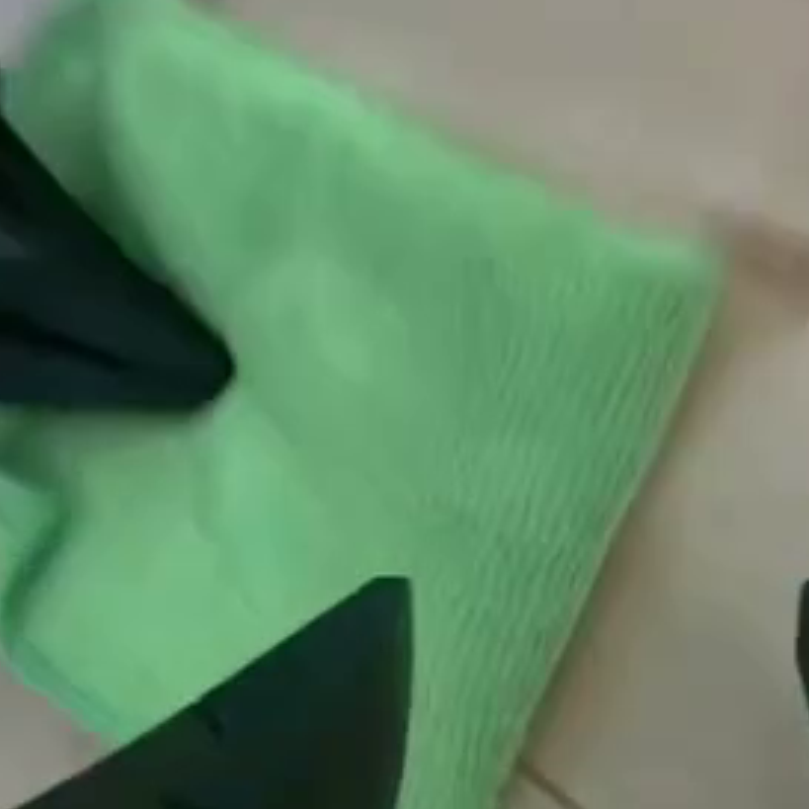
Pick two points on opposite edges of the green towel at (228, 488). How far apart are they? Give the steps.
True size ≈ 13.0 cm
Edge pixels: (107, 733), (410, 123)
Size in the image = √((410 - 107)² + (733 - 123)²) = 681 px
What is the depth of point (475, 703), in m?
0.151
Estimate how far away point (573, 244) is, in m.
0.147
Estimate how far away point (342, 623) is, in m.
0.092
